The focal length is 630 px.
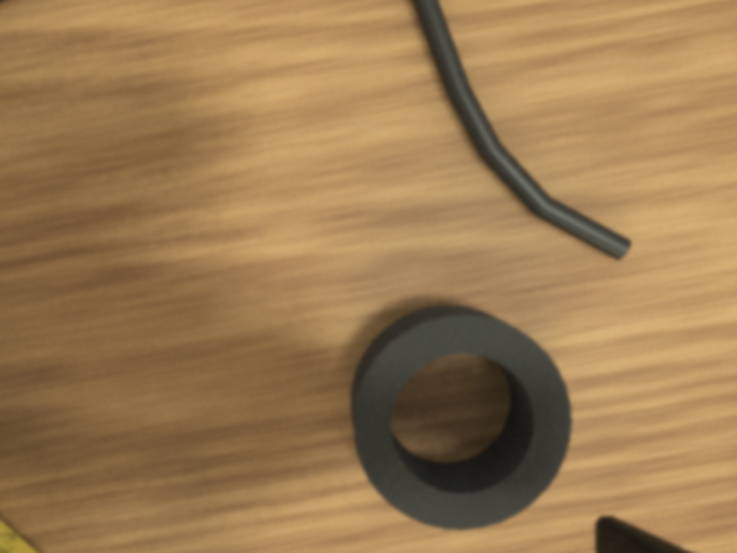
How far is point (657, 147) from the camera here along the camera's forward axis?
0.158 metres

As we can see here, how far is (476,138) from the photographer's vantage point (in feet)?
0.492

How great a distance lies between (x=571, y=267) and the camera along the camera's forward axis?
0.159m

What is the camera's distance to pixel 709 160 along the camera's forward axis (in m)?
0.159

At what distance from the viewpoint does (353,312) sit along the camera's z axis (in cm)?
15.6

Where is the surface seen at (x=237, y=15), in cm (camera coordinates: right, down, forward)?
(-3.1, -6.2, 14.9)

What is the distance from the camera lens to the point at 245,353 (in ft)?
0.510

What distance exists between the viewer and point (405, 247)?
156 millimetres

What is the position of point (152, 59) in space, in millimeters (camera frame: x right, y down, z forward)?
(-52, -52, 149)

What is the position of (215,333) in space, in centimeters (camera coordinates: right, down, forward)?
(-3.8, 1.4, 15.5)

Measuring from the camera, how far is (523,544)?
0.164m

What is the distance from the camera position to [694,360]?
0.163 m
